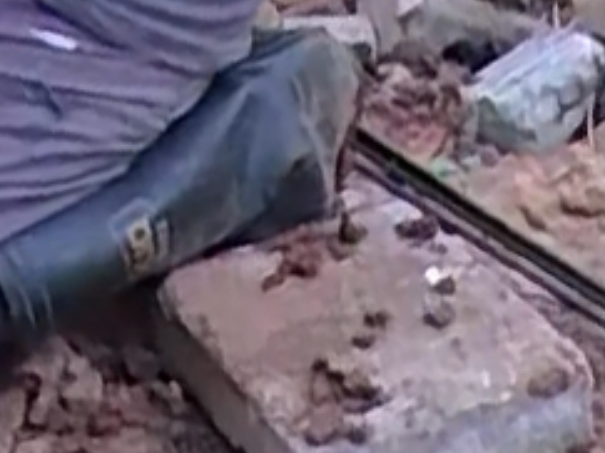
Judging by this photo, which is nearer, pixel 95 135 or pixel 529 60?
pixel 95 135

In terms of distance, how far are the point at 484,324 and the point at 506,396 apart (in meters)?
0.067

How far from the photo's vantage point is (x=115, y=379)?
100.5cm

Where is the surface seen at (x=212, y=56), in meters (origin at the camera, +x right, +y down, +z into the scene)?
(-0.059, -0.114, 1.018)

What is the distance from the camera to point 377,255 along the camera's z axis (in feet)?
3.432

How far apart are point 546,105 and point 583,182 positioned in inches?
9.89

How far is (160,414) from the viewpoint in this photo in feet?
3.226

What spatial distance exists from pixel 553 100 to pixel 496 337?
638 millimetres

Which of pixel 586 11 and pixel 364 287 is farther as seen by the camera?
pixel 586 11

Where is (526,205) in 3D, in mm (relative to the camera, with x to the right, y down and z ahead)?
(188, -18, 1252)

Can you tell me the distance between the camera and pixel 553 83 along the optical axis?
61.30 inches

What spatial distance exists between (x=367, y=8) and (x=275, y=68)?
519mm

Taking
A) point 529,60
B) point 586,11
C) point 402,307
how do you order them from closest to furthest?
point 402,307 < point 529,60 < point 586,11

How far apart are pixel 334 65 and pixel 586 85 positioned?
1.754ft

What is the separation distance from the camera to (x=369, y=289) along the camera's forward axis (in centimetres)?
101.9

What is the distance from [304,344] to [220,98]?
0.191 meters

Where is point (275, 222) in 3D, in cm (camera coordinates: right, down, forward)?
(-1.9, -0.3, 107.7)

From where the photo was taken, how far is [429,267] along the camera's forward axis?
1026mm

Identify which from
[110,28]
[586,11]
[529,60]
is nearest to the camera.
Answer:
[110,28]

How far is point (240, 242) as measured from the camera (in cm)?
105.4

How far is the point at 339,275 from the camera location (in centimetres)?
102.2

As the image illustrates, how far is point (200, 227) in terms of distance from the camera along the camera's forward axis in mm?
1019
